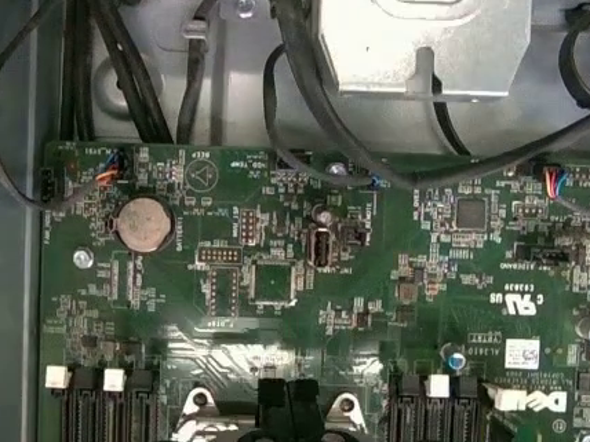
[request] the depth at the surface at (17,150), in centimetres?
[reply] 18.2 cm
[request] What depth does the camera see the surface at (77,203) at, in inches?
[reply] 8.0 in
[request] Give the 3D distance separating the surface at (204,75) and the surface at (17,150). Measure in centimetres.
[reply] 7.7 cm
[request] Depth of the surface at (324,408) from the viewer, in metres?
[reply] 0.214 m
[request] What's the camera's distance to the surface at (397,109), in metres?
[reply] 0.220 m
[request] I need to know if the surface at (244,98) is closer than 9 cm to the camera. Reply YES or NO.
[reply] NO
